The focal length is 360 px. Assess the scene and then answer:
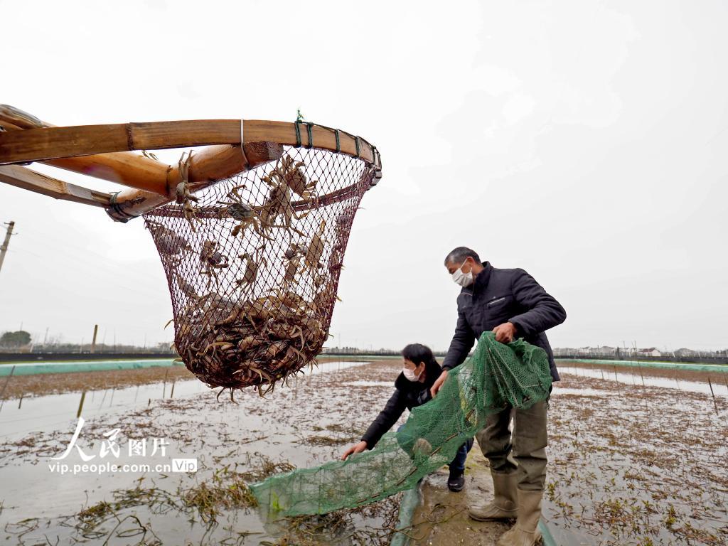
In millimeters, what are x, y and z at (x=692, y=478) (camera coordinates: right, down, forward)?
(3899, 2446, 4238)

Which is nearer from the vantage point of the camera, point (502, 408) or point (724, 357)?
point (502, 408)

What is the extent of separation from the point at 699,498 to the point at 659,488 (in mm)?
318

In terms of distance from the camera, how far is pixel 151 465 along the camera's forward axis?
452 cm

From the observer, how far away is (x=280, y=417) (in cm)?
778

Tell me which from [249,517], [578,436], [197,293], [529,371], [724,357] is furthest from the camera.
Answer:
[724,357]

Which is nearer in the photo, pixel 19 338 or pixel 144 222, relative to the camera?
pixel 144 222

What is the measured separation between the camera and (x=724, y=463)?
4.88 m

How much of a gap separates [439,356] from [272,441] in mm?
57910

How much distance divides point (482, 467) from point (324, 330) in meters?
3.39

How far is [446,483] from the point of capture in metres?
3.53

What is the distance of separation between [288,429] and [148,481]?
284 cm

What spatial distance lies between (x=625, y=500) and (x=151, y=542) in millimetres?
4202

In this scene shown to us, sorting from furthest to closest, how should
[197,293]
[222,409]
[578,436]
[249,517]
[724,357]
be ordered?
[724,357] → [222,409] → [578,436] → [249,517] → [197,293]

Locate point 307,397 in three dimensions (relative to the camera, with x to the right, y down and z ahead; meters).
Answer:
(-1.82, 3.99, 11.47)

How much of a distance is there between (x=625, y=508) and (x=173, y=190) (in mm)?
4441

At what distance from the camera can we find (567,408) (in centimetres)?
948

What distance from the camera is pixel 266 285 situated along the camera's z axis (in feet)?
5.24

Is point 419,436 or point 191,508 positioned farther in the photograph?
point 191,508

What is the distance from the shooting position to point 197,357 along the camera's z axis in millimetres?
1522

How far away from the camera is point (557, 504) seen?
3.35m

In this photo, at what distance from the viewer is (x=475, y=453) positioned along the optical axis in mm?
4754

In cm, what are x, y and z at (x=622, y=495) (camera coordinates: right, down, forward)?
(263, 226, 363)
